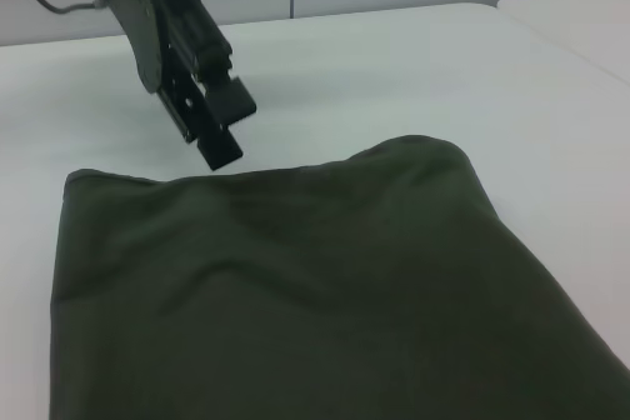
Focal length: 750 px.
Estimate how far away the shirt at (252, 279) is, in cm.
38.4
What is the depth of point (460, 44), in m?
0.701
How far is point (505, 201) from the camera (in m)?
0.459
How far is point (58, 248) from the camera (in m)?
0.413
